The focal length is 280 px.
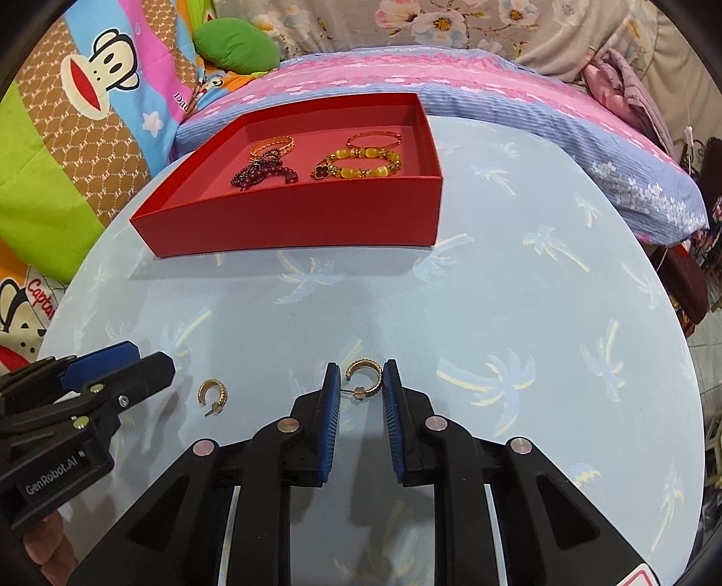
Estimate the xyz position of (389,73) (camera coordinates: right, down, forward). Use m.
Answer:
(0.057, -0.490, 0.443)

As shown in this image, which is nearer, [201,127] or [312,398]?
[312,398]

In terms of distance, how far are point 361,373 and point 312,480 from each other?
0.227 feet

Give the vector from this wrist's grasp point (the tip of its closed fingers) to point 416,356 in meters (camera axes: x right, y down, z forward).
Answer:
(0.025, -0.011, 0.004)

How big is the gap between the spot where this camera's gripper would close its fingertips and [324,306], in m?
0.049

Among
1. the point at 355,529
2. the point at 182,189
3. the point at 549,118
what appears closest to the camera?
the point at 355,529

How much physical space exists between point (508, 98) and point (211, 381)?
548 mm

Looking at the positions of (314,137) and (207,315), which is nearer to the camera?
(207,315)

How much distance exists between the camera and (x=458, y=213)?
0.624 ft

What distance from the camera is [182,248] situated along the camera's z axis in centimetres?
19.0

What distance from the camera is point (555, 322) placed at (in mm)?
132

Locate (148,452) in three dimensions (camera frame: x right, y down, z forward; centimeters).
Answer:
(-12.5, 8.7, 10.9)

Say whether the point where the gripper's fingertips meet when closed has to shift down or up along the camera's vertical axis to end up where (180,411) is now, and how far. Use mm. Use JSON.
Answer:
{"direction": "down", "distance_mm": 24}

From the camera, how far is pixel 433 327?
14.1 cm

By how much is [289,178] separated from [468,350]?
8.31 inches

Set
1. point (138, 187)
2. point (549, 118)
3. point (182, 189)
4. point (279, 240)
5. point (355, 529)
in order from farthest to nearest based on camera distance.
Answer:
point (138, 187)
point (549, 118)
point (182, 189)
point (279, 240)
point (355, 529)

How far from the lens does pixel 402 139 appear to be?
0.904 ft

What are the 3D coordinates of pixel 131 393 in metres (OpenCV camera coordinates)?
(-0.101, 0.040, 0.087)

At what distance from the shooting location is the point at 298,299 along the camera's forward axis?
16.0cm

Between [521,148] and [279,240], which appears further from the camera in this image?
[521,148]

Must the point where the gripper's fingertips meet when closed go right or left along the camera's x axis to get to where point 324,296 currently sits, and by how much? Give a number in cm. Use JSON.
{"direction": "left", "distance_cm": 2.3}

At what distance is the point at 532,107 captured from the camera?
311 mm

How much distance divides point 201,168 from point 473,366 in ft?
1.036

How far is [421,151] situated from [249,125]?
252 mm

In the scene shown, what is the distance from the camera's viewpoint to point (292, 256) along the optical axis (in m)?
0.180

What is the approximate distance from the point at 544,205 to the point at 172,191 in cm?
34.1

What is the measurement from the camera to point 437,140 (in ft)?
0.887
